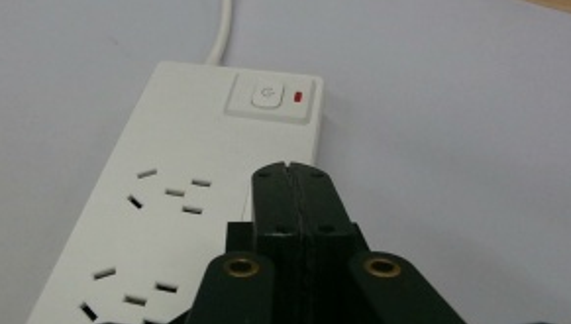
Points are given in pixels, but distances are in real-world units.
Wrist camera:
The distance from the spot at (432, 75) to the spot at (238, 189) is 0.138 m.
The depth of the spot at (175, 254) is 0.149 m.
In this photo, of the spot at (238, 189) and the spot at (424, 173), the more distant one is the spot at (424, 173).
The picture puts the spot at (157, 144) at a depth of 0.180 m.
Measured in 3D, the distance from the spot at (157, 144) to the spot at (8, 85) is 0.127 m.
The spot at (8, 85) sits 0.237 m from the camera.
Of the spot at (242, 77) and the spot at (432, 75), the one in front from the camera's view is the spot at (242, 77).
